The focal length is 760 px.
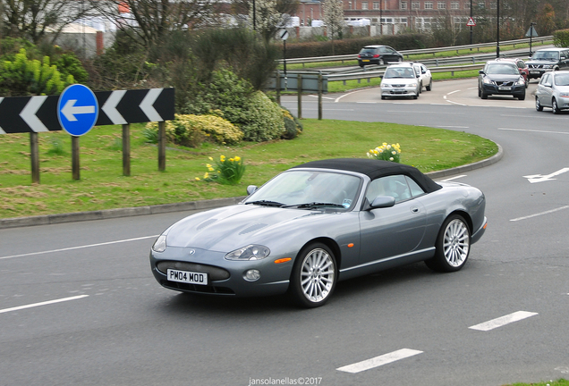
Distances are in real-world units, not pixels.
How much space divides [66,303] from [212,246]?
1669mm

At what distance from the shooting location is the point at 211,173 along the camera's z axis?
52.8ft

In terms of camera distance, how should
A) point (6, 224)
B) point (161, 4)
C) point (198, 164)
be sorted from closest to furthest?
point (6, 224) < point (198, 164) < point (161, 4)

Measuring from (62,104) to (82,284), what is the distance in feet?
24.7

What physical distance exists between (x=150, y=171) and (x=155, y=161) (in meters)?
1.47

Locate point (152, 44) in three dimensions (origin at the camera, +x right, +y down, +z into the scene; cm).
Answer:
(-480, -542, 2752)

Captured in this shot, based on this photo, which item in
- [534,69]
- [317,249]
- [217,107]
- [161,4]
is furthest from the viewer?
[534,69]

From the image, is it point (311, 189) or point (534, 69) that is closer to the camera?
point (311, 189)

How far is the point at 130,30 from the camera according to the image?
29375 millimetres

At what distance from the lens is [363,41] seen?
249 feet

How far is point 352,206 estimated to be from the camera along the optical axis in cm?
777

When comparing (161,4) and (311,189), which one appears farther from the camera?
(161,4)

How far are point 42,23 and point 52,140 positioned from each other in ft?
33.0

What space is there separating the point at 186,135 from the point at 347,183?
13.3 metres

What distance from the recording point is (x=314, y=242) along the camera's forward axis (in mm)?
7199

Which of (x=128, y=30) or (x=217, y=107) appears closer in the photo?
(x=217, y=107)

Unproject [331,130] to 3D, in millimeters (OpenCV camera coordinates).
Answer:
(1619, -2143, 26078)

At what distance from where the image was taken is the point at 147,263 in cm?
935

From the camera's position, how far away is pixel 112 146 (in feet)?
64.6

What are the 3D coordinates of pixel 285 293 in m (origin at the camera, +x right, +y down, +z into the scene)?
(0.01, 0.94, 7.09)

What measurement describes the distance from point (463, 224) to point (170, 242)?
3568mm

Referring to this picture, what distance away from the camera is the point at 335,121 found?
29.3 m

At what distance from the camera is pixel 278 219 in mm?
7387
